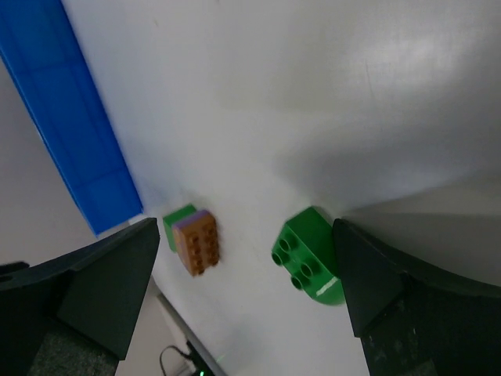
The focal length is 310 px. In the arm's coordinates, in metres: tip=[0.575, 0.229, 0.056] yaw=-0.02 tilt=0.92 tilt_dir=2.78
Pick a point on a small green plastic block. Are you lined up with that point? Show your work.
Small green plastic block: at (303, 248)
Going straight down, the gripper lands at: (292, 201)
Gap right in the picture: about 0.025 m
Gap up in the picture: about -0.005 m
Picture right, in the arm's axes = (cos(yaw), sin(yaw)) = (cos(-0.02), sin(-0.02)) = (1.000, -0.020)
Picture up, in the arm's axes = (-sin(yaw), cos(yaw)) = (0.020, 1.000)
Move = gap right * picture right + gap up * picture up = 0.025 * (1.000, -0.020) + (-0.005) * (0.020, 1.000) = (0.025, -0.005) m
New position = tip + move = (0.575, 0.229) + (0.025, -0.005) = (0.600, 0.224) m
Distance to move = sqrt(0.025^2 + (-0.005)^2) = 0.025 m
Lined up (within 0.02 m)? 0.025 >= 0.02, so no
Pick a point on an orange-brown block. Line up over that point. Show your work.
Orange-brown block: at (196, 233)
Going straight down, the gripper lands at: (292, 201)
Gap right in the picture: about -0.097 m
Gap up in the picture: about -0.086 m
Picture right, in the arm's axes = (cos(yaw), sin(yaw)) = (cos(-0.02), sin(-0.02)) = (1.000, -0.020)
Picture up, in the arm's axes = (-sin(yaw), cos(yaw)) = (0.020, 1.000)
Move = gap right * picture right + gap up * picture up = -0.097 * (1.000, -0.020) + (-0.086) * (0.020, 1.000) = (-0.099, -0.084) m
New position = tip + move = (0.575, 0.229) + (-0.099, -0.084) = (0.476, 0.145) m
Distance to move = sqrt((-0.099)^2 + (-0.084)^2) = 0.130 m
Lined up to begin with (within 0.02 m)? 0.130 >= 0.02, so no
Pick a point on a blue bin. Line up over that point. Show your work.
Blue bin: at (42, 56)
Going straight down, the gripper lands at: (292, 201)
Gap right in the picture: about -0.408 m
Gap up in the picture: about 0.016 m
Picture right, in the arm's axes = (cos(yaw), sin(yaw)) = (cos(-0.02), sin(-0.02)) = (1.000, -0.020)
Picture up, in the arm's axes = (-sin(yaw), cos(yaw)) = (0.020, 1.000)
Move = gap right * picture right + gap up * picture up = -0.408 * (1.000, -0.020) + 0.016 * (0.020, 1.000) = (-0.408, 0.024) m
New position = tip + move = (0.575, 0.229) + (-0.408, 0.024) = (0.167, 0.253) m
Distance to move = sqrt((-0.408)^2 + 0.024^2) = 0.409 m
Lined up to begin with (within 0.02 m)? 0.409 >= 0.02, so no
